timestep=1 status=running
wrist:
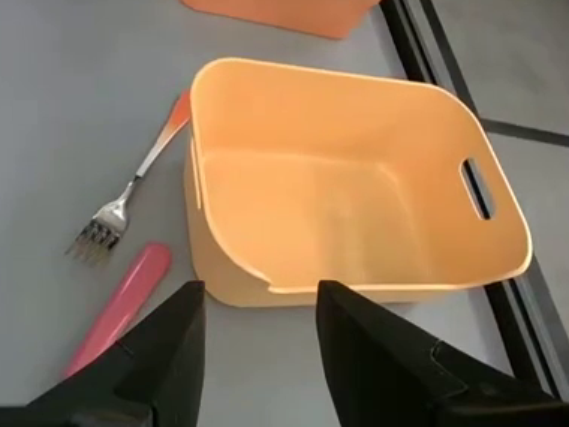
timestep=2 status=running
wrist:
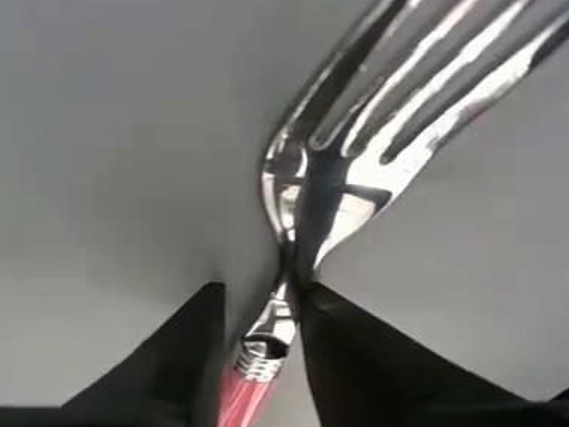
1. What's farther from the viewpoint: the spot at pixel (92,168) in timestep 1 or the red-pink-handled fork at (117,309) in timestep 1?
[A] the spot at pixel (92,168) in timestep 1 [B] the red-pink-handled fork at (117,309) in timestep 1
[A]
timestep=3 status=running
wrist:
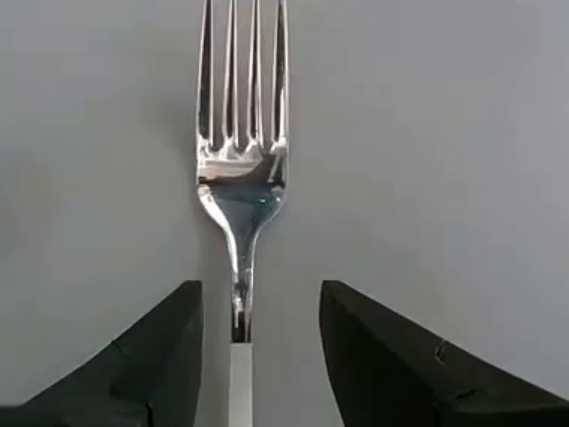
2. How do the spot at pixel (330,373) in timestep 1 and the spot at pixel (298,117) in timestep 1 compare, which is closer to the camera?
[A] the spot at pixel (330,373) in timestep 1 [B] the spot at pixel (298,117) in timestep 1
[A]
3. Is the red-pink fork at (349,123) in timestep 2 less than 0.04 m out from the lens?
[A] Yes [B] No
[B]
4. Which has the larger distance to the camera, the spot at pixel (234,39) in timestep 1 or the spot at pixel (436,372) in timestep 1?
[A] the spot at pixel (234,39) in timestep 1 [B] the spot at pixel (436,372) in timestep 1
[A]
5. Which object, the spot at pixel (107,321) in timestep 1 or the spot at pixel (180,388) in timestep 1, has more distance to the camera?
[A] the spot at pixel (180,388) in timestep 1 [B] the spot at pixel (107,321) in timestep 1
[B]
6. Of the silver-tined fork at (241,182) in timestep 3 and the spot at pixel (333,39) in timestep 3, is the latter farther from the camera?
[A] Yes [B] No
[A]
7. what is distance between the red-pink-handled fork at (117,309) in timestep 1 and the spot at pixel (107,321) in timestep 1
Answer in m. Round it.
0.01 m
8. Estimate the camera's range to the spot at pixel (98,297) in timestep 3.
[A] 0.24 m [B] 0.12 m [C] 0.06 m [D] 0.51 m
[B]
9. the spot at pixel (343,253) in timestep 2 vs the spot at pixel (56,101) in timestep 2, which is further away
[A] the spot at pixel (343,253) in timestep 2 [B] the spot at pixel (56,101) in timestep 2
[A]
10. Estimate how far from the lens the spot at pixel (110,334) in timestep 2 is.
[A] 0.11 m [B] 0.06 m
[A]
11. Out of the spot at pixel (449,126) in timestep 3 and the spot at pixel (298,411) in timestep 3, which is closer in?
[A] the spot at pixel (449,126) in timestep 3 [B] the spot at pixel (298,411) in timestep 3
[B]
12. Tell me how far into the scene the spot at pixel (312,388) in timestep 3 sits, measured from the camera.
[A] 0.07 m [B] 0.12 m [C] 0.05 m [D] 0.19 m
[B]
